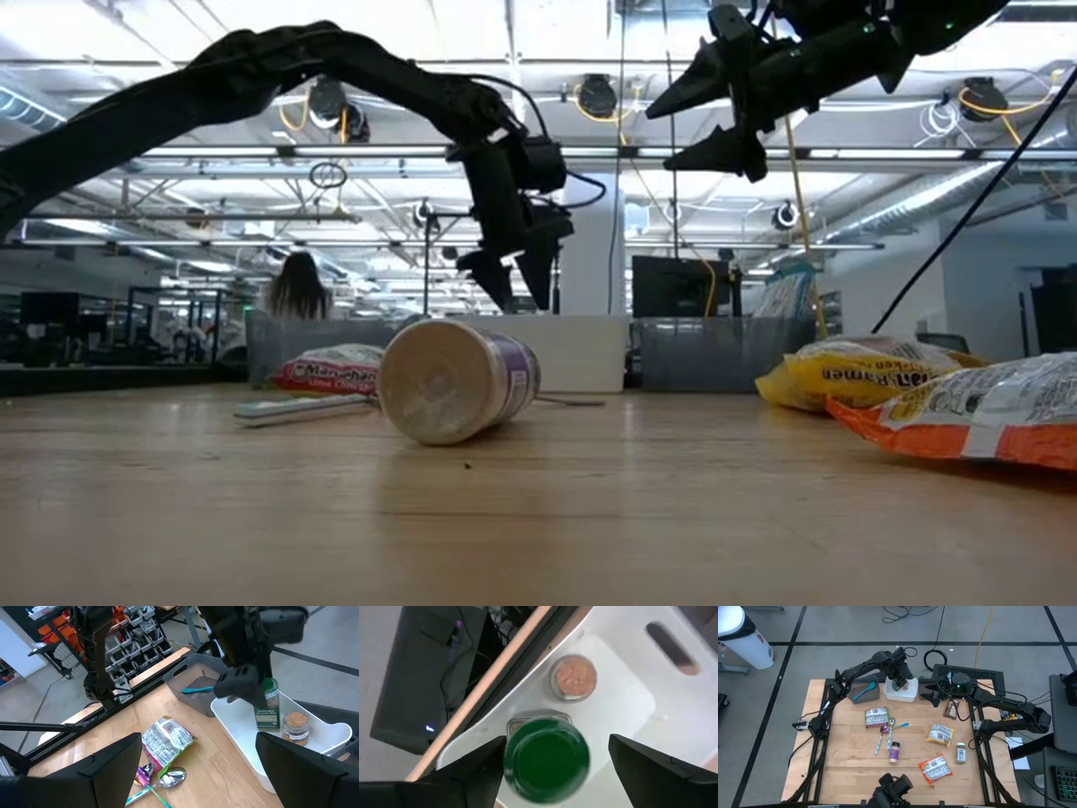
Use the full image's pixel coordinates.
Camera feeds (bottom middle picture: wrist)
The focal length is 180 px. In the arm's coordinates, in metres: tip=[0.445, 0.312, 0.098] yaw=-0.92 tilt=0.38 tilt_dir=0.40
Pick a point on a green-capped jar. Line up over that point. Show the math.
Green-capped jar: pixel (547, 760)
Going straight down, the gripper lands at: (556, 740)
Offset right in the image ≈ -0.009 m
Offset up in the image ≈ -0.007 m
Image right, in the arm's axes = (cos(yaw), sin(yaw)) = (cos(-0.92), sin(-0.92)) = (0.606, -0.796)
Image up, in the arm's axes = (-sin(yaw), cos(yaw)) = (0.796, 0.606)
Move = offset right · image right + offset up · image up = -0.009 · (0.606, -0.796) + (-0.007) · (0.796, 0.606) = (-0.011, 0.003) m
Target = tip + move = (0.445, 0.312) + (-0.011, 0.003) = (0.434, 0.315) m
Distance to move = √((-0.011)² + 0.003²) = 0.011 m
Lined up before the move (within 0.02 m)? 0.011 < 0.02, so yes
